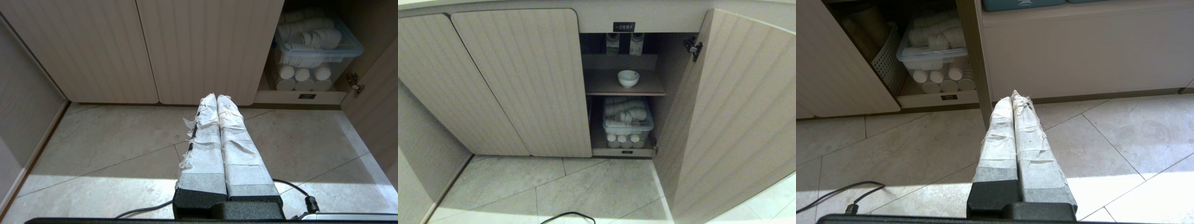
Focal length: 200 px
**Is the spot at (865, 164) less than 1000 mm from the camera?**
Yes.

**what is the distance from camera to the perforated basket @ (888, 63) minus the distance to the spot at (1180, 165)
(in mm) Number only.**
166

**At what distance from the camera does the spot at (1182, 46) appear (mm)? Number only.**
693

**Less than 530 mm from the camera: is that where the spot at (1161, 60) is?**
No.

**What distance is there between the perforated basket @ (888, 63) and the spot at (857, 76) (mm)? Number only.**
161

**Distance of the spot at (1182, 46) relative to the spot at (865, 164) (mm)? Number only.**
1283

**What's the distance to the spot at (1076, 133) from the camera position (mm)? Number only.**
819

